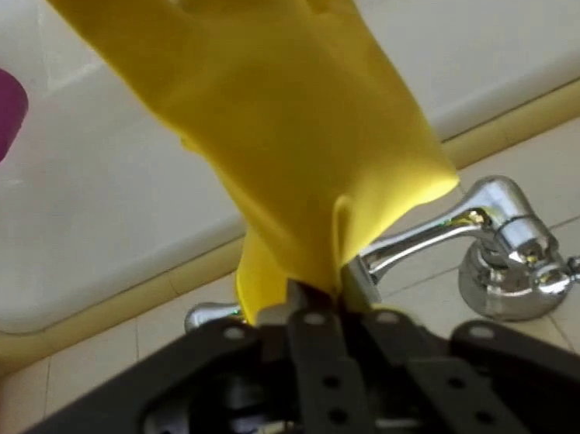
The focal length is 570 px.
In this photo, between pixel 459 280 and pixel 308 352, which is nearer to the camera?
pixel 308 352

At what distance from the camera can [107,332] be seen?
1.841 ft

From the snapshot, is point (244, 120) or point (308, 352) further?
point (244, 120)

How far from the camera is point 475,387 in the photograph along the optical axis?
0.100 metres

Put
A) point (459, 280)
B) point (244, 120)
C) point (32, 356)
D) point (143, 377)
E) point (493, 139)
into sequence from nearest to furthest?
point (143, 377), point (244, 120), point (459, 280), point (493, 139), point (32, 356)

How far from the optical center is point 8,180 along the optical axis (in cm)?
60.3

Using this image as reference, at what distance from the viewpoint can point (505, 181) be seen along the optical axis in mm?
379

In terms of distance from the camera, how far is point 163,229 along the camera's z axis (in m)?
0.559

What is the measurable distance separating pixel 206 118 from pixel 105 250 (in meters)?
0.472

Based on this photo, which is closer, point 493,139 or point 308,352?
point 308,352

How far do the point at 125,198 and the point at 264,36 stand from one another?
48.0 centimetres

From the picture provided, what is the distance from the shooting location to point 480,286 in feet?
1.405

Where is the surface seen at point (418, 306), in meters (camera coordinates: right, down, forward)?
(0.097, 0.069, 0.454)

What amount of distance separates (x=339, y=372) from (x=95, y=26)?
10.0 centimetres

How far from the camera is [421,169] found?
0.507 ft

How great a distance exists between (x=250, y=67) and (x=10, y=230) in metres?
0.544

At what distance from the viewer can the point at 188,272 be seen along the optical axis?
21.70 inches

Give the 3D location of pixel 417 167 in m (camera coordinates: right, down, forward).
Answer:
(0.032, -0.013, 0.154)

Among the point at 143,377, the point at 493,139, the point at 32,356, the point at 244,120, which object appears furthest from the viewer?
the point at 32,356

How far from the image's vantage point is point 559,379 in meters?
0.112

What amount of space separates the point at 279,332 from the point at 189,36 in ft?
0.245

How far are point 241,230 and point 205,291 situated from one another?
6.9cm

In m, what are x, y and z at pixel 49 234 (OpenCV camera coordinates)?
(-0.266, 0.019, 0.601)
